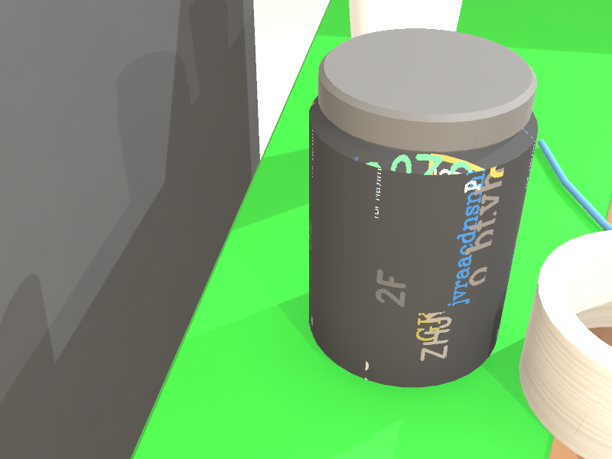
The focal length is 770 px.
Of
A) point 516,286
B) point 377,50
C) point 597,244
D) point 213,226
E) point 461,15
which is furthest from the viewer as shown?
point 213,226

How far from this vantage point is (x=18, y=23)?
41.3 cm

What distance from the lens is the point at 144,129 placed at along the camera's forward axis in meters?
0.61

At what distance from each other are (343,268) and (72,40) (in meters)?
0.27

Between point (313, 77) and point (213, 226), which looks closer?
point (313, 77)

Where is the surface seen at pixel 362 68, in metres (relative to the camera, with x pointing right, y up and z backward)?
(0.021, 0.059, -0.283)

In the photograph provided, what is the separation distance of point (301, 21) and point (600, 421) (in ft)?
8.97

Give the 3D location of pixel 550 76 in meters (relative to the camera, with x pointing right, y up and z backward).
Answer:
(0.185, 0.116, -0.584)

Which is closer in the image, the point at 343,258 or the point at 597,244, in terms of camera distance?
the point at 343,258

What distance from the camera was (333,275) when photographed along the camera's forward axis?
1.007ft

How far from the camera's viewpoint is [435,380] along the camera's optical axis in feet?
1.05

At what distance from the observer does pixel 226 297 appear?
0.38m

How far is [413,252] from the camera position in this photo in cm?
28.0

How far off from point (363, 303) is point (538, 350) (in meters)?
0.07

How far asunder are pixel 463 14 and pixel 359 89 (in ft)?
1.51

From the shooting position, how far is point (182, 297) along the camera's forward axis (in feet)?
2.50

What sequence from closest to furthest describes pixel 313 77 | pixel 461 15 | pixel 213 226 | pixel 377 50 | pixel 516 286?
1. pixel 377 50
2. pixel 516 286
3. pixel 313 77
4. pixel 461 15
5. pixel 213 226

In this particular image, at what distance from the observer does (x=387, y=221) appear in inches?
10.85

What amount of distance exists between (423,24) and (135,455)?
10.33 inches

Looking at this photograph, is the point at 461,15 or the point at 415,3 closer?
the point at 415,3

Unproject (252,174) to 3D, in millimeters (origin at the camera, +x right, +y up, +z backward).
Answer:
(-71, 72, -1017)

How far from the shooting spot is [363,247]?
0.29 m

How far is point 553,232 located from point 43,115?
0.974 feet
